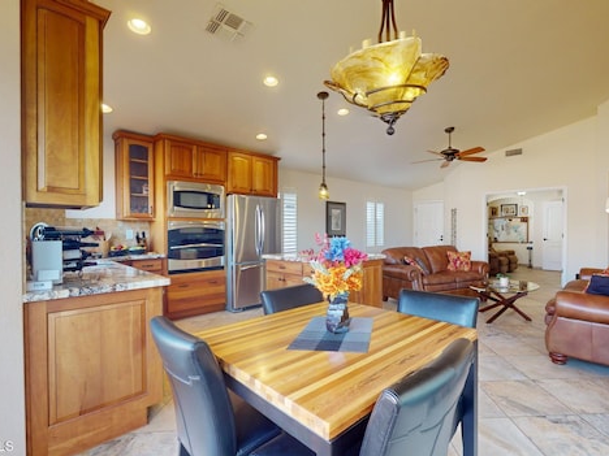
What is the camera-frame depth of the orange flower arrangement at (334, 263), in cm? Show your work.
Opposite edges: (300, 254), (367, 255)
Real size across the line of sight ≈ 28.9 cm
Apparent size = √((367 - 300)² + (255 - 254)²) = 67 px
Focal length ≈ 310 px
Distance = focal length × real size / apparent size = 310 × 28.9 / 67 = 133.7 cm
